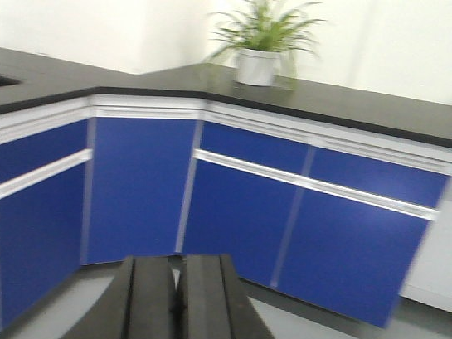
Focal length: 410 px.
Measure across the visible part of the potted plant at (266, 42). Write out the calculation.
True size: about 44.3 cm
Edge pixels: (216, 38), (311, 46)
Size in pixels = sqrt((311 - 216)^2 + (46 - 38)^2) = 95 px
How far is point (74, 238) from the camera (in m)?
1.395
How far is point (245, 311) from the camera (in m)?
0.091
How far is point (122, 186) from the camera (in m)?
1.435
